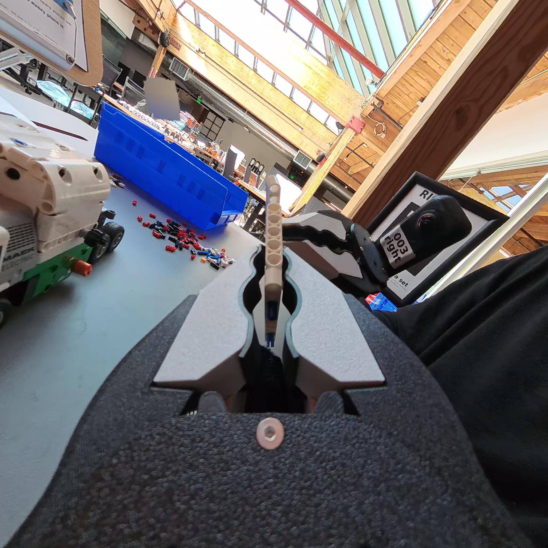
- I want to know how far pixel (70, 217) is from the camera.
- Around 136 mm.
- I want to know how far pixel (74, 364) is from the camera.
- Around 140 mm.
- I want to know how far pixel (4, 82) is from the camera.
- Around 3086 mm.
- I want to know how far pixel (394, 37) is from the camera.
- Around 3839 mm.
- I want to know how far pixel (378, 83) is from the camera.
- Around 3988 mm.
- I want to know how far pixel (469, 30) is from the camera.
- Around 2527 mm.
